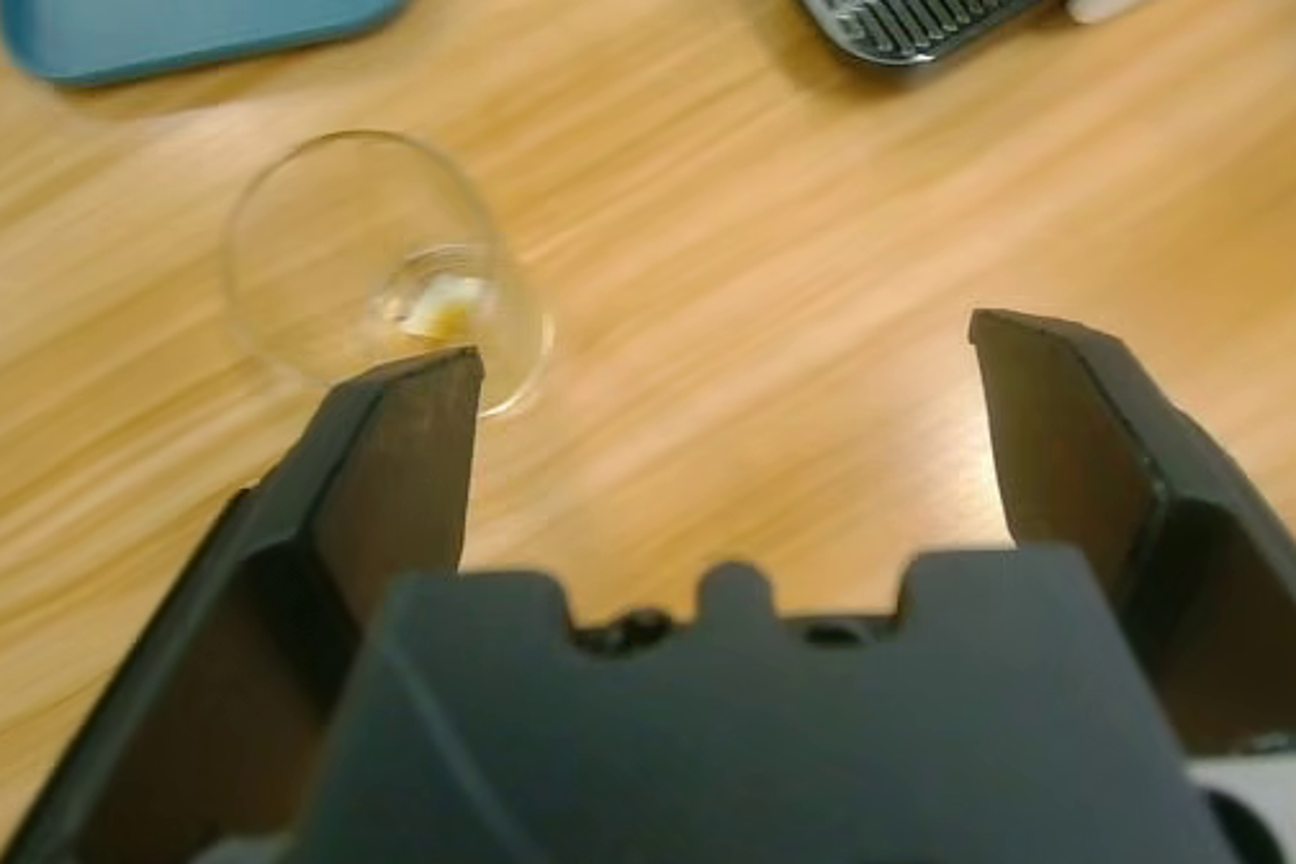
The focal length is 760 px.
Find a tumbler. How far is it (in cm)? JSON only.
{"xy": [384, 273], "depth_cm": 28.5}
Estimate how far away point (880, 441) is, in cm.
27.8
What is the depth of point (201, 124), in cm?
29.3
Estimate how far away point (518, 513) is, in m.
0.273
